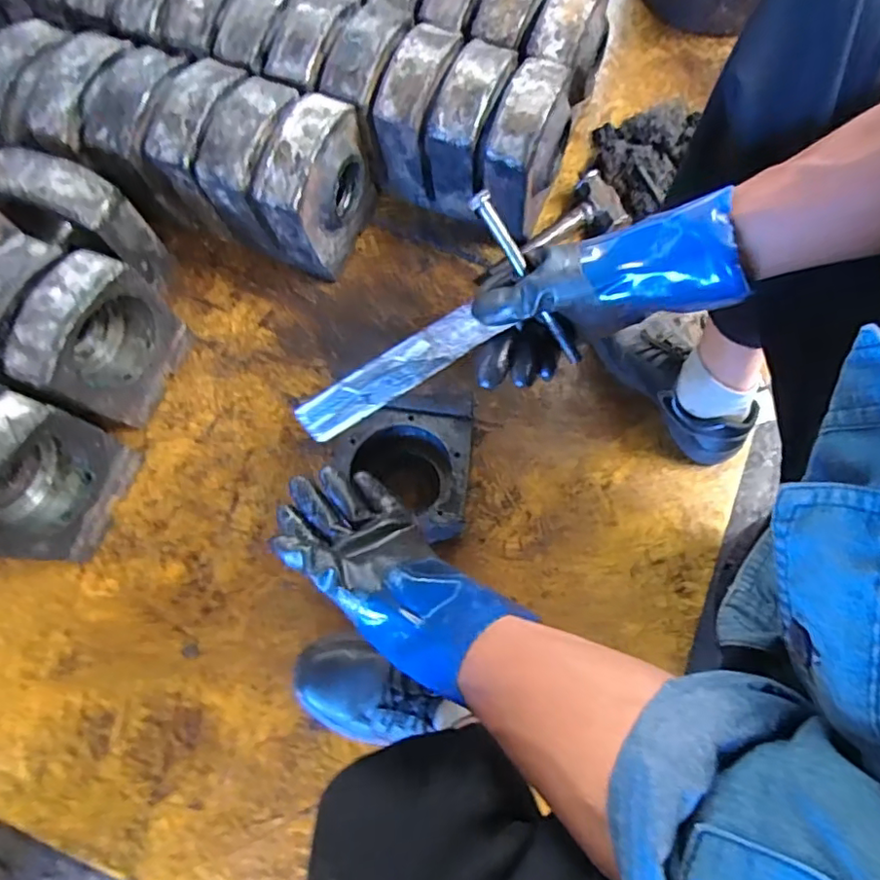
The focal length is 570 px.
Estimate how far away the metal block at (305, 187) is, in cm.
76.9
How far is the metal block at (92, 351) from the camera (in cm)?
70.7
